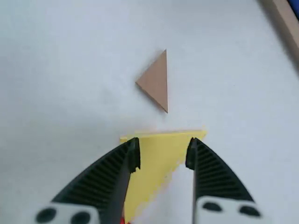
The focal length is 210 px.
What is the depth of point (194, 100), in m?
0.169
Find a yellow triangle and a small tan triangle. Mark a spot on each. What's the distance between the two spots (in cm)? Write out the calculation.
Yellow triangle: at (156, 161), depth ≈ 16.7 cm
Small tan triangle: at (156, 83), depth ≈ 16.2 cm
Gap across the image ≈ 6.1 cm
Depth gap = 16.7 − 16.2 = 0.5 cm
Straight-line distance = √(gap across the image² + depth gap²) = √(6.1² + 0.5²) = 6.1 cm
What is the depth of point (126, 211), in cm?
17.0
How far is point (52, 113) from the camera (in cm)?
17.0
